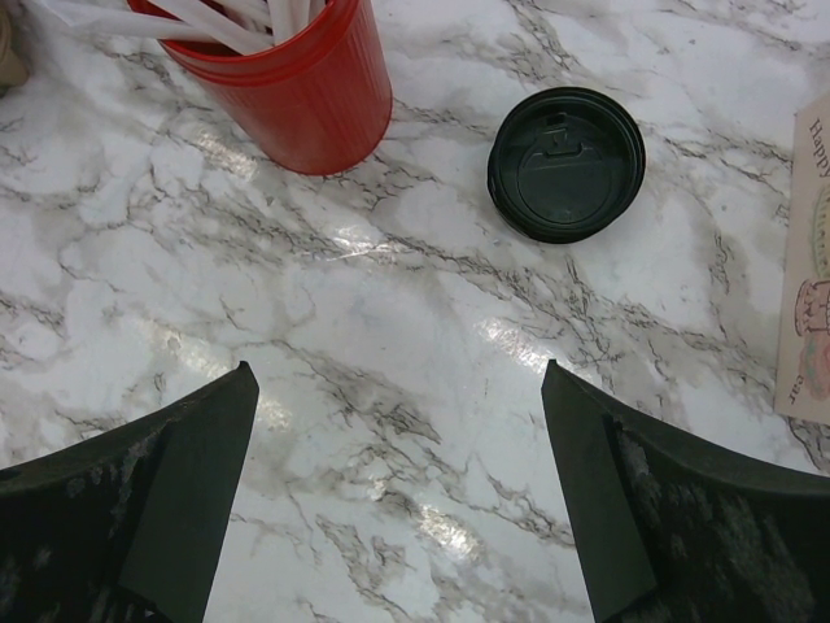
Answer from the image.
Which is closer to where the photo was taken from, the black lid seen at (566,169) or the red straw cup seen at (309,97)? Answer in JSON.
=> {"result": "red straw cup"}
